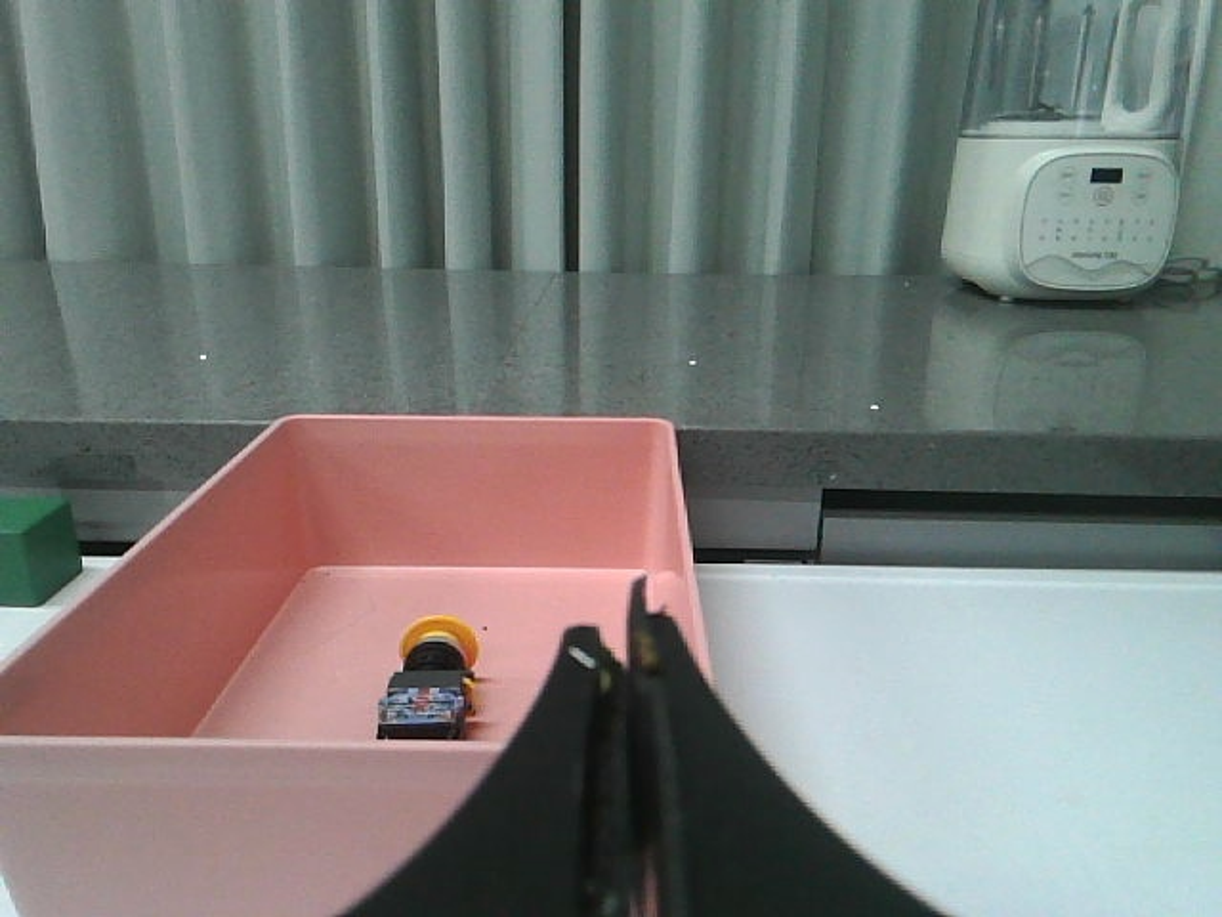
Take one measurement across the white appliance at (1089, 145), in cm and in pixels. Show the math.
Actual span ~ 21.8 cm
Edges: (960, 124), (1179, 160)
Span in pixels = sqrt((1179 - 960)**2 + (160 - 124)**2) = 222 px
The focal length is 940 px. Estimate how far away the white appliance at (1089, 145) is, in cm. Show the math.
Distance = focal length * actual span / span in pixels = 940 * 21.8 / 222 = 92.3 cm
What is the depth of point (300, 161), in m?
1.122
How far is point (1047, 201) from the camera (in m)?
0.915
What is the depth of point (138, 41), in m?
1.119
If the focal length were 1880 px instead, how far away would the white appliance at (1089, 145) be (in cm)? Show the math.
Distance = focal length * actual span / span in pixels = 1880 * 21.8 / 222 = 184.6 cm
